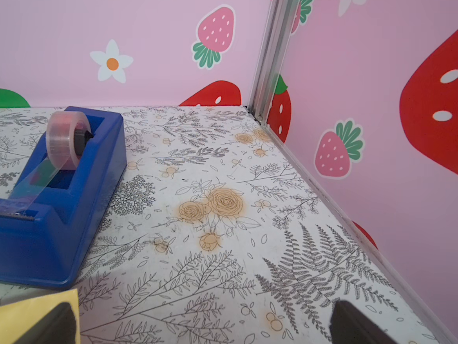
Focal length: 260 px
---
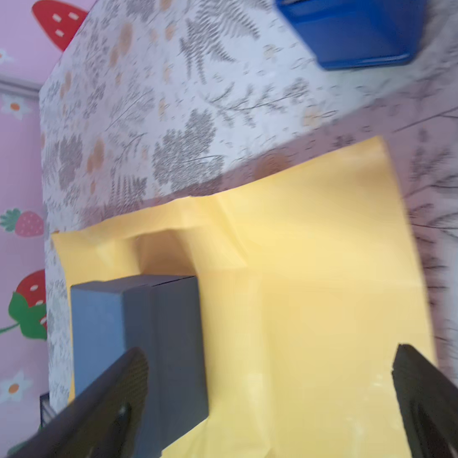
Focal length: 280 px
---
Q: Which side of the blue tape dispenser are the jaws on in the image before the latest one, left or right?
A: Right
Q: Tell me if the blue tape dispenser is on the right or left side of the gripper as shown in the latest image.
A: Right
